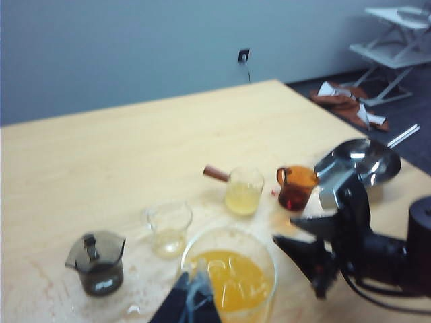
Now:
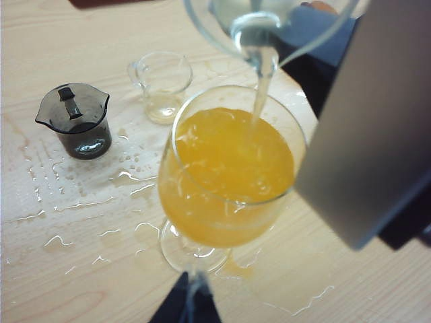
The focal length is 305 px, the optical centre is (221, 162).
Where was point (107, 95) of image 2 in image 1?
[123, 238]
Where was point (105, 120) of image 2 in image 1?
[121, 260]
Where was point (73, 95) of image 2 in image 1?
[95, 241]
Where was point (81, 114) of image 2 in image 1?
[99, 257]
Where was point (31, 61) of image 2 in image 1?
[61, 215]
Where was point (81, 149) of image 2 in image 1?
[98, 287]
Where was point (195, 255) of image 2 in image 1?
out of view
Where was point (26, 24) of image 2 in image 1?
[59, 186]
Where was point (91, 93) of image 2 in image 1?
[111, 238]
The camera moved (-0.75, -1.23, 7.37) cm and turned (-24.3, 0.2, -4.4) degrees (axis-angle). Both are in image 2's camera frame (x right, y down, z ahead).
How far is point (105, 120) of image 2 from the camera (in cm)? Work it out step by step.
In image 1: (121, 260)
Lens distortion: small
Corrected for the turn = (121, 260) rotated by (24.3, -0.2, 4.4) degrees = (121, 120)
Parallax in x = 121 - 105 = 16 px
Pixels from centre = 121 - 221 = -100 px
Depth = (focal length * move right - pixels from centre * move ahead) / parallax = (305 * (-0.75) - (-100) * 7.37) / 16 = (-228.75 - (-737)) / 16 = 508.25 / 16 = 31.8 cm
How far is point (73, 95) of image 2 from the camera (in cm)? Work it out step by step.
In image 1: (95, 241)
Lens distortion: small
Corrected for the turn = (95, 241) rotated by (24.3, -0.2, 4.4) degrees = (95, 100)
Parallax in x = 95 - 73 = 22 px
Pixels from centre = 95 - 221 = -126 px
Depth = (focal length * move right - pixels from centre * move ahead) / parallax = (305 * (-0.75) - (-126) * 7.37) / 22 = (-228.75 - (-928.62)) / 22 = 699.87 / 22 = 31.8 cm
